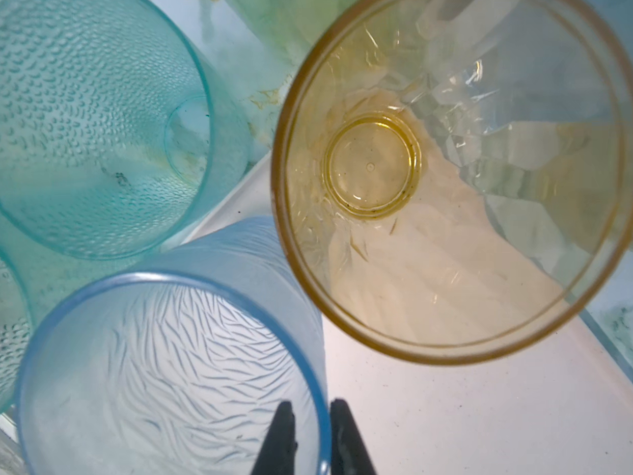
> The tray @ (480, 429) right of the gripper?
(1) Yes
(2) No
1
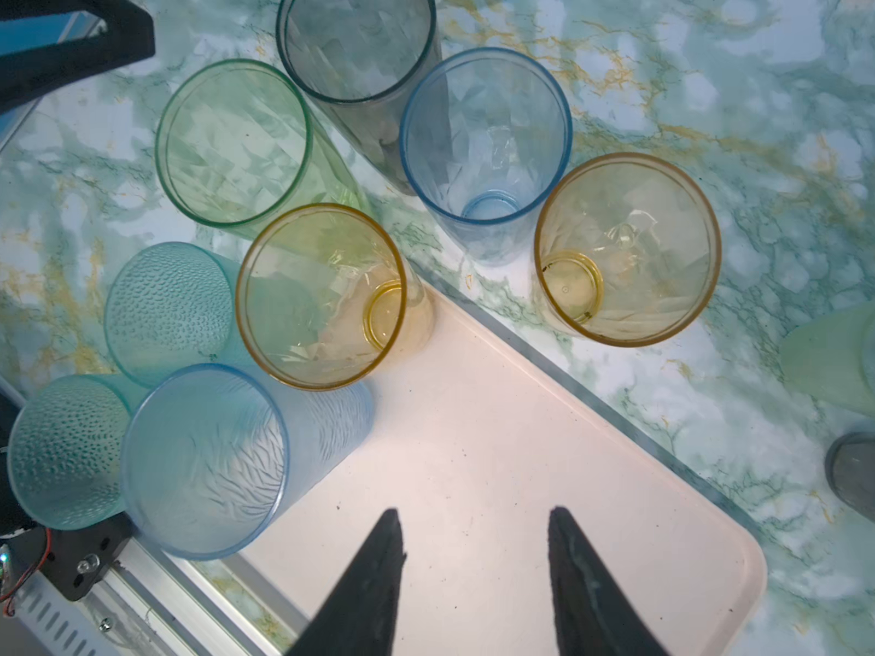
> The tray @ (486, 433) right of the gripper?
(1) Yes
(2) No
1
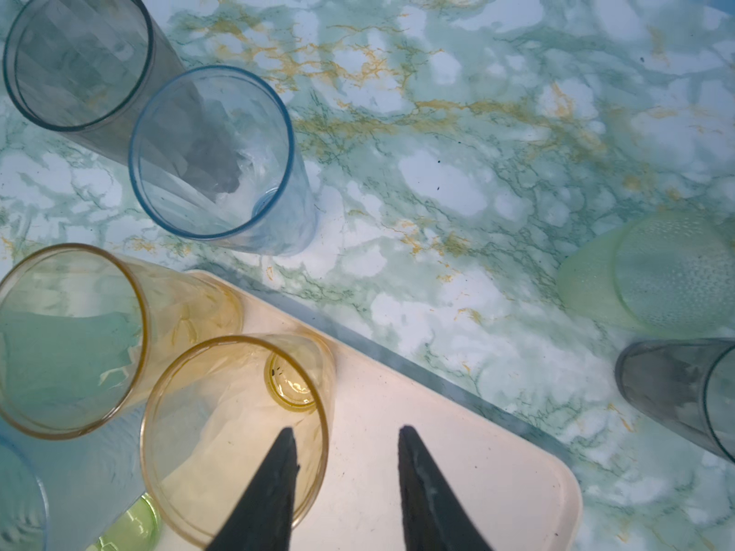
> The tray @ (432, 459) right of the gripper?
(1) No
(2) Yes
2
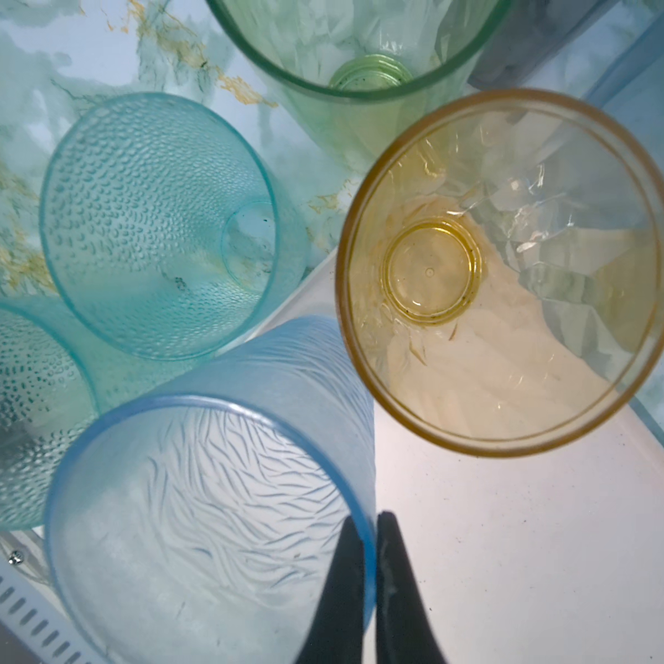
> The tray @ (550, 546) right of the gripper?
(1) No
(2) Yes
2
